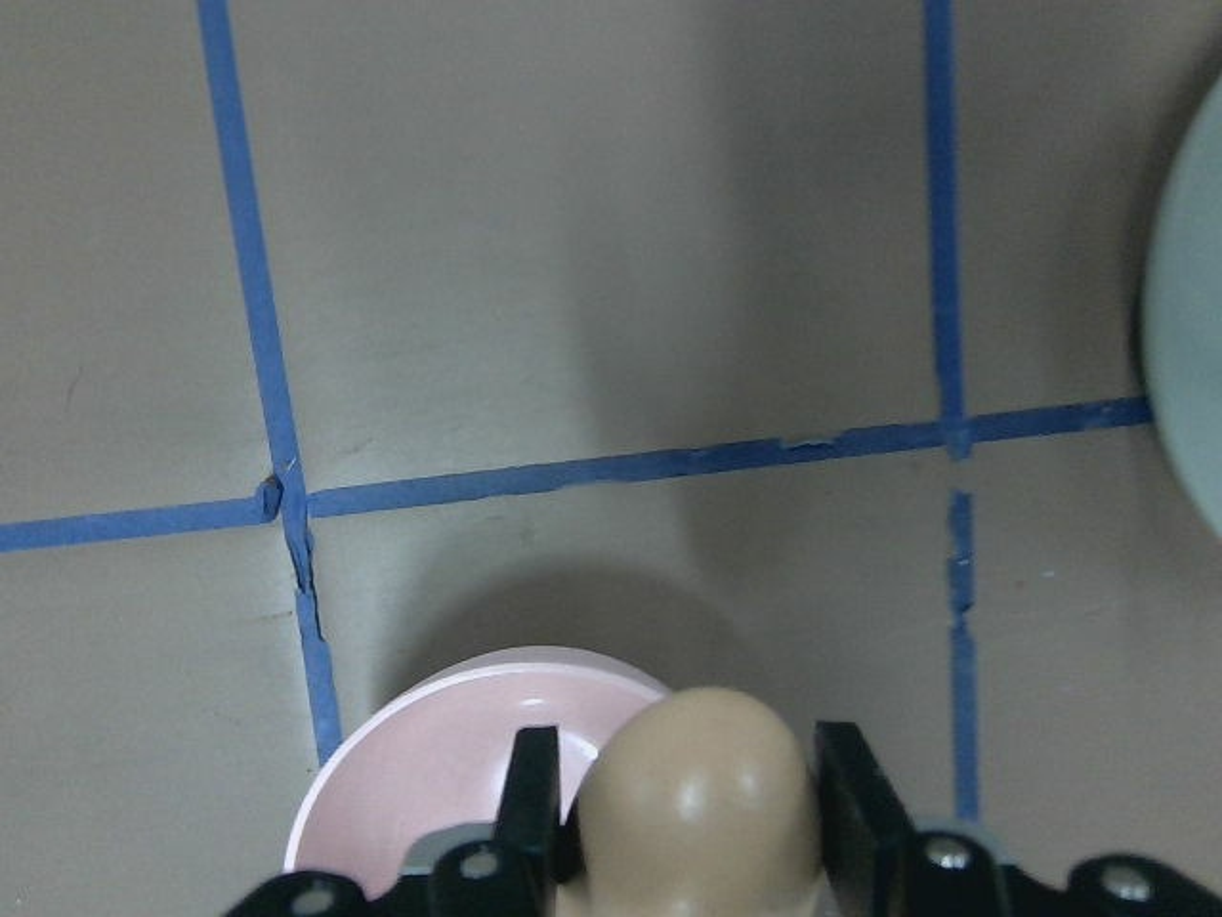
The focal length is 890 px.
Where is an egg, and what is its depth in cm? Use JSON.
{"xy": [697, 812], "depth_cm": 13.2}
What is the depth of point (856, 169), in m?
0.305
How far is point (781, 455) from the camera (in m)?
0.320
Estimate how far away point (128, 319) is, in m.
0.305
